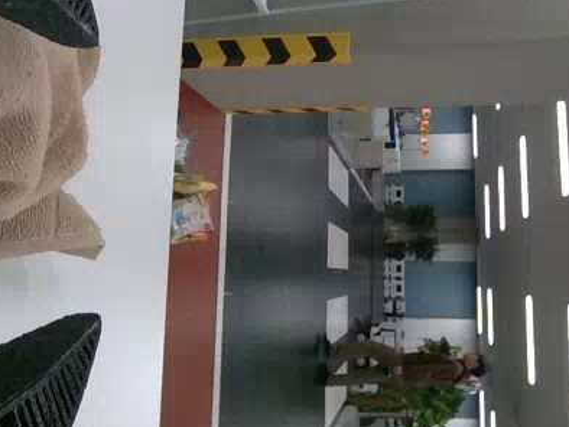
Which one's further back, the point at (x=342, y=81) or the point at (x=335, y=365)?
The point at (x=335, y=365) lies farther out.

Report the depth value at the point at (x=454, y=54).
The depth is 2.18 m.

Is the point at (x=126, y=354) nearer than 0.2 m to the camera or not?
No

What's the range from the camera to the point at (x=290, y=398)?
That's 4.87 m.

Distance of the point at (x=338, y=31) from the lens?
2.23 m from the camera.

